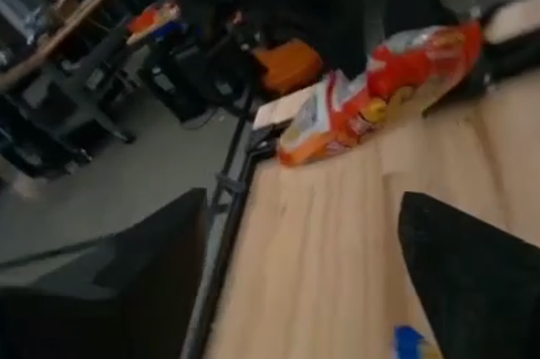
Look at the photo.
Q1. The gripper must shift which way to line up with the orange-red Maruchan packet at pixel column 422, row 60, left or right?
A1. right

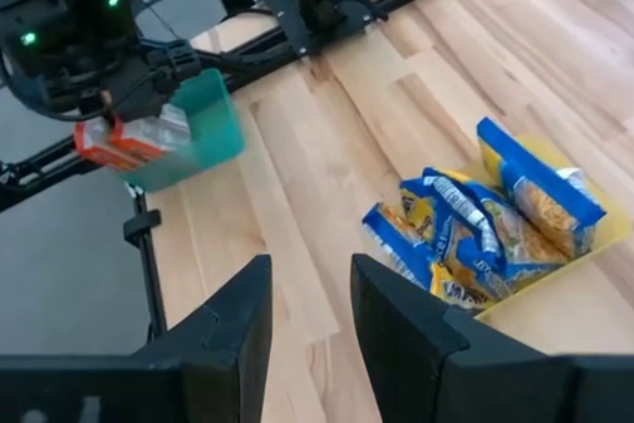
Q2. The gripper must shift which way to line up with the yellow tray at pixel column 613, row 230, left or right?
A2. right

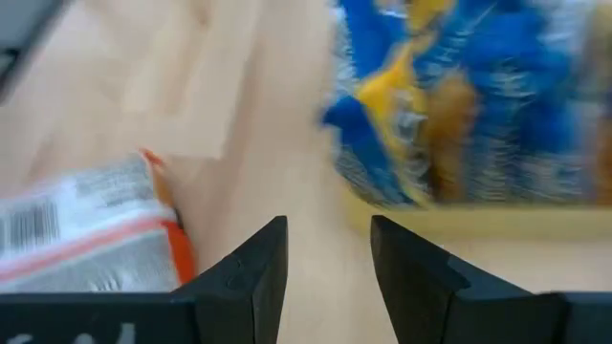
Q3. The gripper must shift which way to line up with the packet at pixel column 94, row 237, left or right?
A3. left

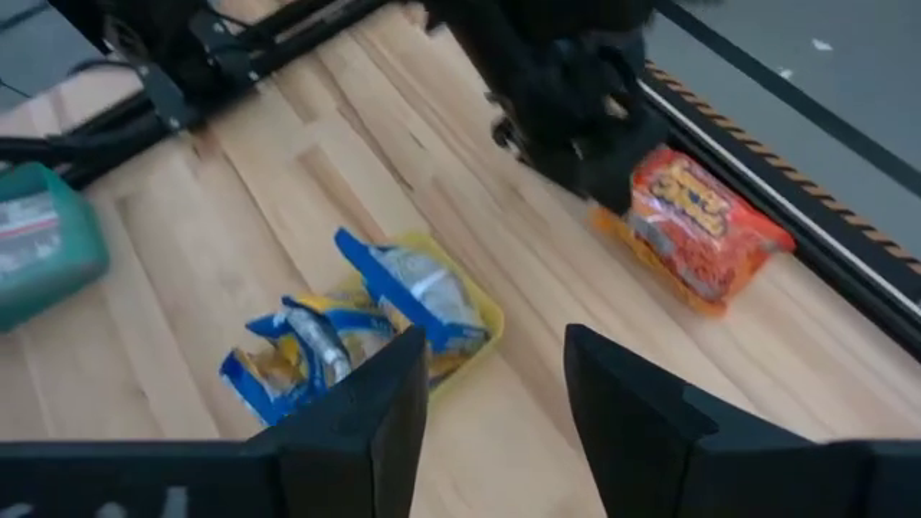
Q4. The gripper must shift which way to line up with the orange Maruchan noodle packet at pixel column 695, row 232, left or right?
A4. right

